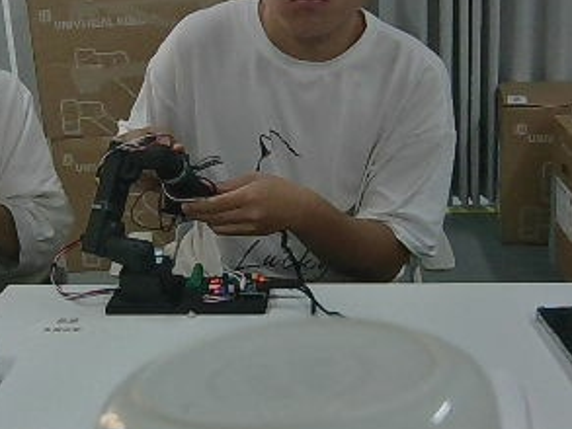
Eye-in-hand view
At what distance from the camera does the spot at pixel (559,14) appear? 10.5 ft
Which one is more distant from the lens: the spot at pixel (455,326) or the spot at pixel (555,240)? The spot at pixel (555,240)
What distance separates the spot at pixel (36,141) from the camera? 5.1 ft
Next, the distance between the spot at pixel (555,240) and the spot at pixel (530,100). 1.6 ft
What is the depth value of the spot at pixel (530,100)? 10.0 ft
